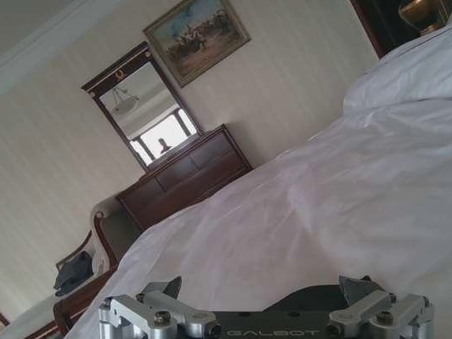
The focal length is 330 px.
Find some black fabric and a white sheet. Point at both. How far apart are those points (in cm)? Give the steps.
Black fabric: pixel (76, 271), depth ~ 299.2 cm
White sheet: pixel (403, 194), depth ~ 44.1 cm
Difference in the image plane ~ 184.1 cm
Depth difference = 299.2 - 44.1 = 255.1 cm
Distance = sqrt(difference in the image plane**2 + depth difference**2) = sqrt(184.1**2 + 255.1**2) = 314.6 cm
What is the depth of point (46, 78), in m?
3.134
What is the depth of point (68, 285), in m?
3.006
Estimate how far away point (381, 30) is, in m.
2.980
